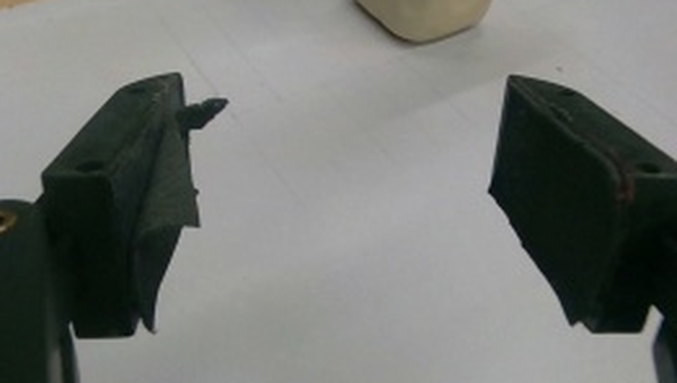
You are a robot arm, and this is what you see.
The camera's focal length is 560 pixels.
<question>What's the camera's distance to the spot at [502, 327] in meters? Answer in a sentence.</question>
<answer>In camera coordinates, the spot at [502, 327] has a depth of 0.252 m.</answer>
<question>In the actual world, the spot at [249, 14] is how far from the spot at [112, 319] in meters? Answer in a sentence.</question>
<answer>The actual distance between the spot at [249, 14] and the spot at [112, 319] is close to 0.320 m.</answer>
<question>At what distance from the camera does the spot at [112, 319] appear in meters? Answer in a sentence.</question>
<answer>The depth of the spot at [112, 319] is 0.083 m.</answer>
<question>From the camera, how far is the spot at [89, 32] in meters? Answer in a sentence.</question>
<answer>From where the picture was taken, the spot at [89, 32] is about 0.335 m away.</answer>
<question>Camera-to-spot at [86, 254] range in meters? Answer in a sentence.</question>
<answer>The distance between the camera and the spot at [86, 254] comes out to 0.078 m.</answer>
